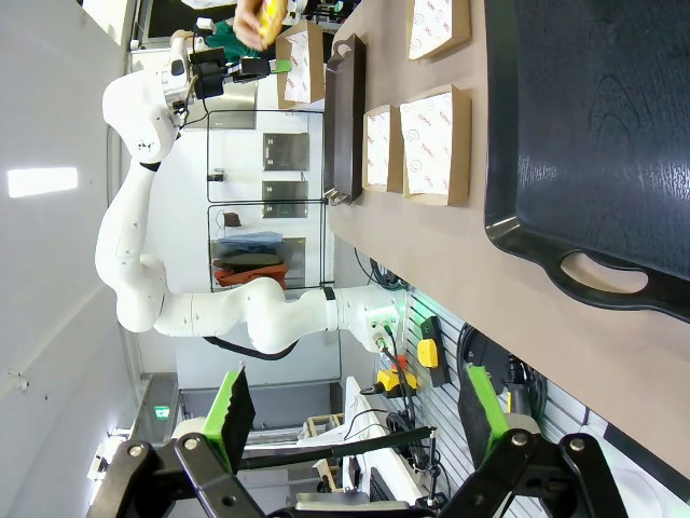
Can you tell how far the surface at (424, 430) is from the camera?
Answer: The estimated depth of the surface at (424, 430) from the camera is 69.6 centimetres.
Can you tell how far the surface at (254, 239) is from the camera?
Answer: The estimated depth of the surface at (254, 239) from the camera is 424.5 centimetres.
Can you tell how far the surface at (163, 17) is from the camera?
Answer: The estimated depth of the surface at (163, 17) from the camera is 362.1 centimetres.
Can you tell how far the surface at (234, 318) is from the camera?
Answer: The estimated depth of the surface at (234, 318) from the camera is 93.1 centimetres.
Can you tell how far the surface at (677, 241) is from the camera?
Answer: The estimated depth of the surface at (677, 241) from the camera is 18.8 centimetres.
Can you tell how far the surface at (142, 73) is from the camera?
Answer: The estimated depth of the surface at (142, 73) from the camera is 57.1 centimetres.
